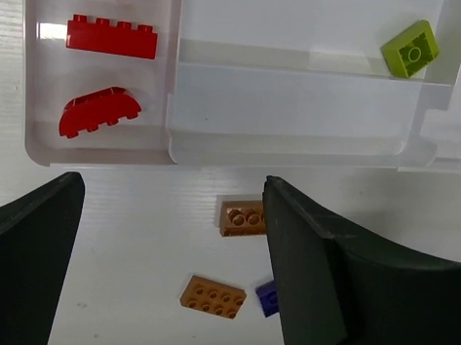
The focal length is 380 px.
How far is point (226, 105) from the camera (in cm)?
33.8
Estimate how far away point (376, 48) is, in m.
0.356
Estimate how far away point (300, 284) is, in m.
0.097
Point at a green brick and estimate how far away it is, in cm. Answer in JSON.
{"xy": [412, 49], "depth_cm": 34.7}
